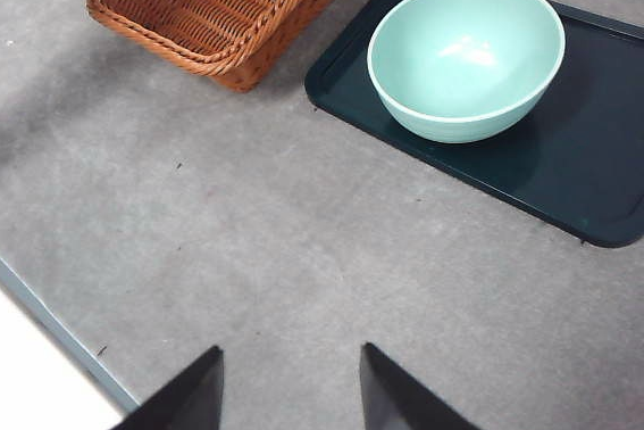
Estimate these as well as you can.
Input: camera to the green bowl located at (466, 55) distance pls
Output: 38.2 cm
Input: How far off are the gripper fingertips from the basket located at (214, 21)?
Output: 43.1 cm
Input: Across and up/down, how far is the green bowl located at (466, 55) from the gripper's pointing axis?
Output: 13.1 cm to the right, then 6.1 cm up
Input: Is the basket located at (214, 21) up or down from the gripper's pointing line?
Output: up
